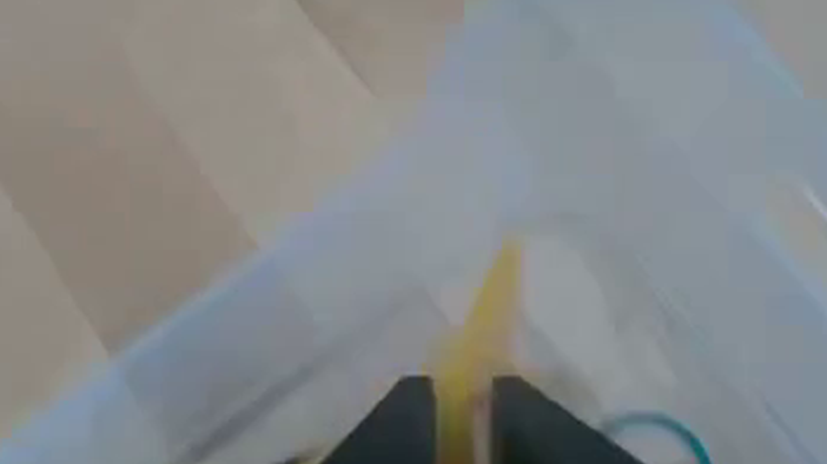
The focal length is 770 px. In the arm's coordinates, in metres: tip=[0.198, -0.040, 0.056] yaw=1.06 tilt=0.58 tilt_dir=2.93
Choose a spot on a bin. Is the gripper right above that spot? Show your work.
Bin: at (766, 227)
Spot straight below the gripper: (491, 431)
Gap right in the picture ≈ 0.062 m
Gap up in the picture ≈ 0.044 m
Picture right, in the arm's axes = (cos(yaw), sin(yaw)) = (cos(1.06), sin(1.06)) = (0.489, 0.872)
Picture up, in the arm's axes = (-sin(yaw), cos(yaw)) = (-0.872, 0.489)
Move = gap right × picture right + gap up × picture up = 0.062 × (0.489, 0.872) + 0.044 × (-0.872, 0.489) = (-0.008, 0.076) m
New position = tip + move = (0.198, -0.040) + (-0.008, 0.076) = (0.190, 0.036) m
Length of the move = √((-0.008)² + 0.076²) = 0.076 m
Lined up (within 0.02 m)? 0.076 ≥ 0.02, so no
